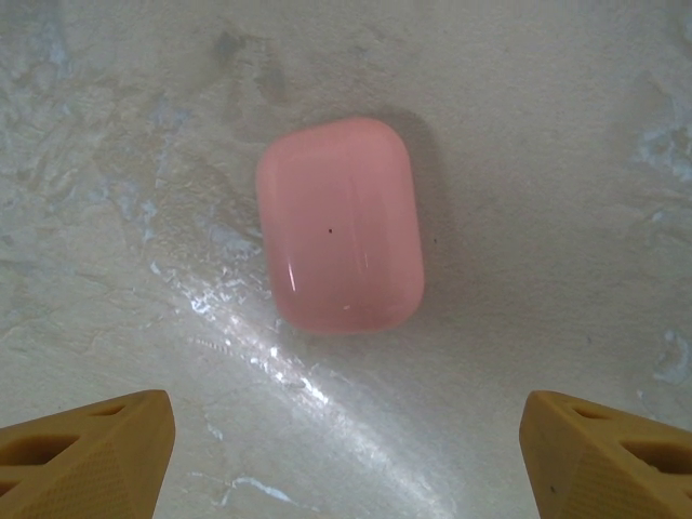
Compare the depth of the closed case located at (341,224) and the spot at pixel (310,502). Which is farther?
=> the spot at pixel (310,502)
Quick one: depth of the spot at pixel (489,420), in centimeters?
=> 13.0 centimeters
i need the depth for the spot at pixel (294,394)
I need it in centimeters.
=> 14.2 centimeters
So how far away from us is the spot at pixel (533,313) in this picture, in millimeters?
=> 125 millimeters
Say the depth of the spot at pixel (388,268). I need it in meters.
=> 0.113 meters
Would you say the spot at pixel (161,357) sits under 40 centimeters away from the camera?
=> yes
